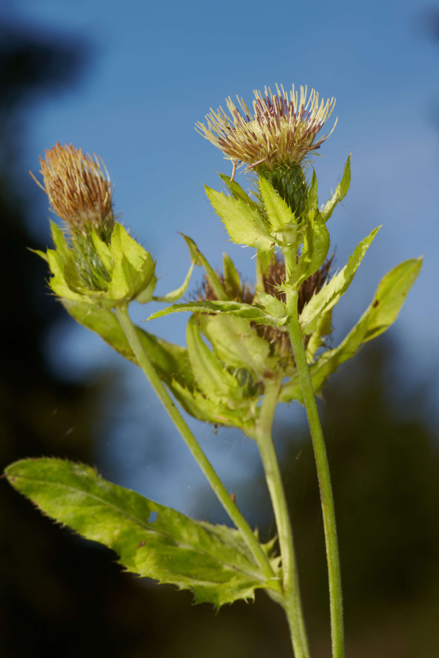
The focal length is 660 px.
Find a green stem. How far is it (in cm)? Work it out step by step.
Location: (194, 445)
Edge pixels: (115, 309), (279, 591)
Apparent span = √((279 − 115)² + (591 − 309)²) = 326 px
Real span ≈ 7.0 cm
Distance = focal length × real span / apparent span = 660 × 7.0 / 326 = 14.2 cm
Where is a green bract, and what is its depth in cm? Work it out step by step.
Location: (143, 531)
Edge pixels: (9, 466), (268, 587)
Apparent span = √((268 − 9)² + (587 − 466)²) = 286 px
Real span ≈ 6.2 cm
Distance = focal length × real span / apparent span = 660 × 6.2 / 286 = 14.3 cm
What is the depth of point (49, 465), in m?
0.145
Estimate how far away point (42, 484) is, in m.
0.144
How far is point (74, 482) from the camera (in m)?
0.144
